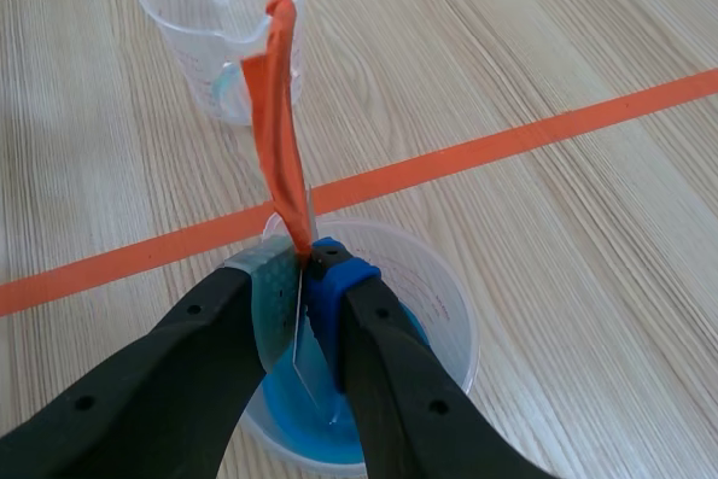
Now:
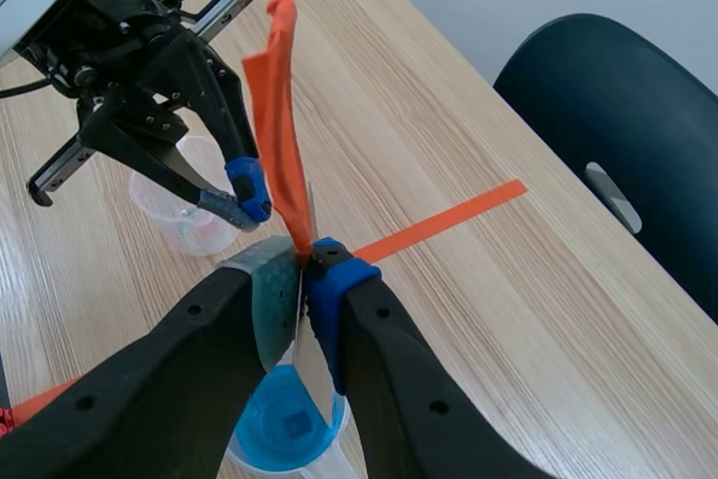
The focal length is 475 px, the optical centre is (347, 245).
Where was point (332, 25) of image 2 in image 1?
out of view
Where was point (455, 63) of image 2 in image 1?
out of view
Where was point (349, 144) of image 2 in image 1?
[464, 5]
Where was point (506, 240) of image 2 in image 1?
[703, 151]
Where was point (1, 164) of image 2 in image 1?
out of view
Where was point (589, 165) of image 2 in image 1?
out of view
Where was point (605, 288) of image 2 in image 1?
out of view
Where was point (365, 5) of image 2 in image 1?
out of view
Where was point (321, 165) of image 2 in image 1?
[422, 28]
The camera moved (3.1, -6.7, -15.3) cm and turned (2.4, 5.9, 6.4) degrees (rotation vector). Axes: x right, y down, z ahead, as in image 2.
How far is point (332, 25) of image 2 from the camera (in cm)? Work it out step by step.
In image 1: out of view, so can't triangulate
Depth ~ 64.3 cm
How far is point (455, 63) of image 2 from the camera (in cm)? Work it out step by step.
In image 1: out of view, so can't triangulate
Depth ~ 61.3 cm
